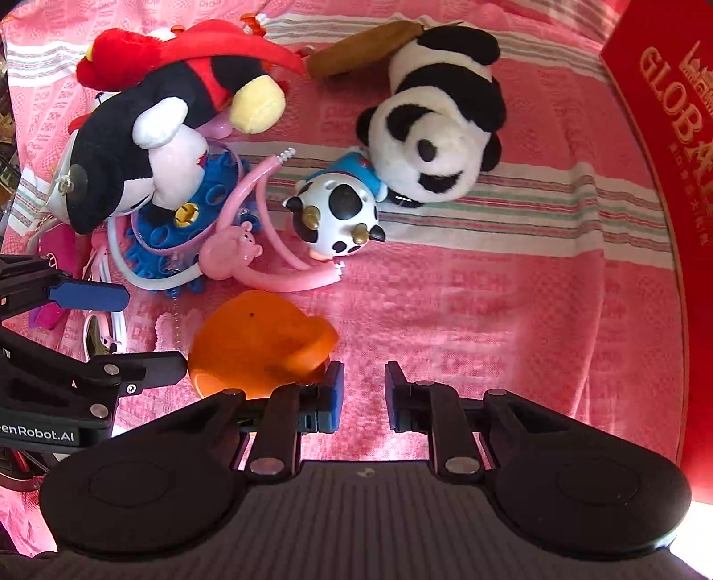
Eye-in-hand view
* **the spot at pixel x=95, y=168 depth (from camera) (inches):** 5.8
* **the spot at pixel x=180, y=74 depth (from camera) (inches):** 6.3
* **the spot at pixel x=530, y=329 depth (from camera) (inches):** 7.5
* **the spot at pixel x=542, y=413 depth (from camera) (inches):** 2.9
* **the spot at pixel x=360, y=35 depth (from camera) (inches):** 8.5
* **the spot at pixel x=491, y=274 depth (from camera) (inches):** 8.2
